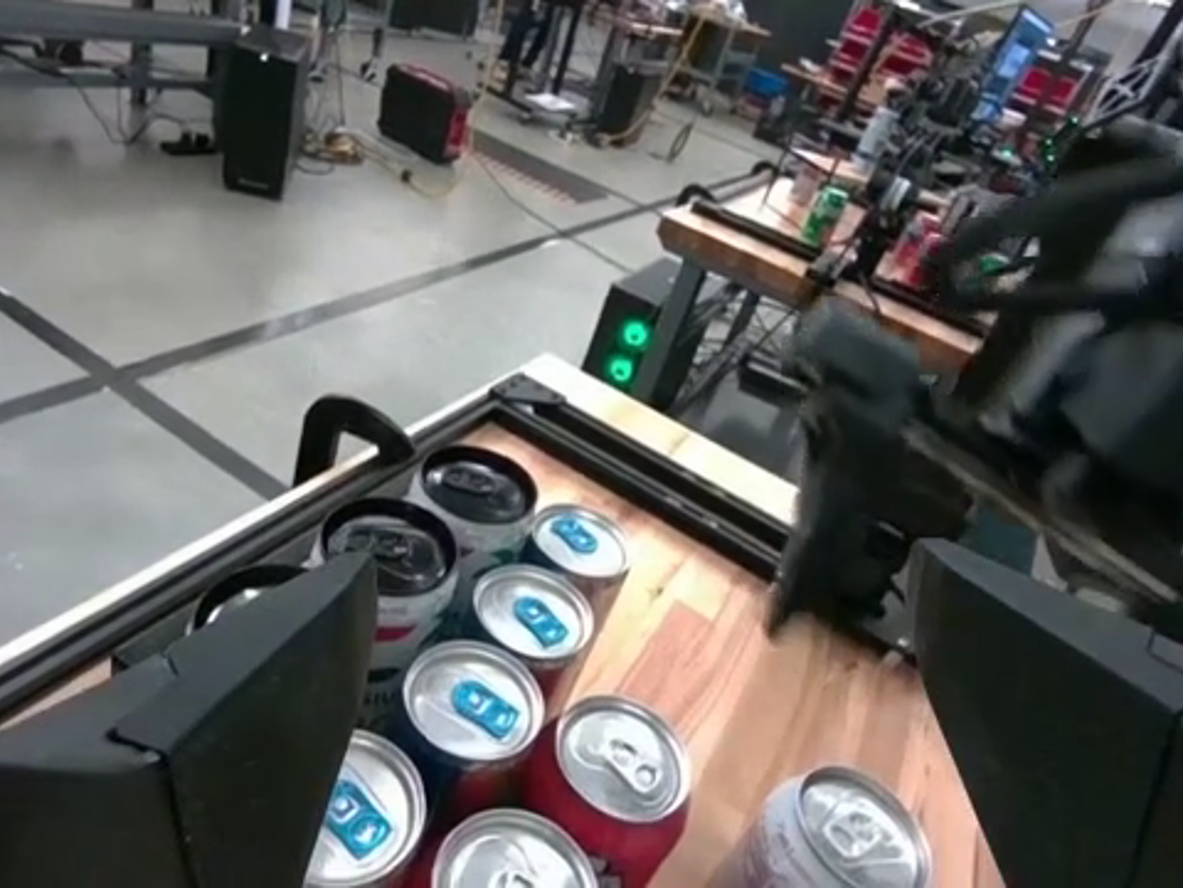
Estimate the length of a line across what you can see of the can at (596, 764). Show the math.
Actual span ≈ 6.3 cm
Edges: (553, 721), (675, 843)
Span in pixels = √((675 - 553)² + (843 - 721)²) = 173 px
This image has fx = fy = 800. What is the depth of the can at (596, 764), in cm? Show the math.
Distance from the camera = focal length · actual span / span in pixels = 800 · 6.3 / 173 = 29.1 cm
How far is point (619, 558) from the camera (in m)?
0.38
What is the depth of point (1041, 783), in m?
0.08
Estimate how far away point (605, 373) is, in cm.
238.2
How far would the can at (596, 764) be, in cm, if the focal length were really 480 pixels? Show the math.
Distance from the camera = focal length · actual span / span in pixels = 480 · 6.3 / 173 = 17.5 cm
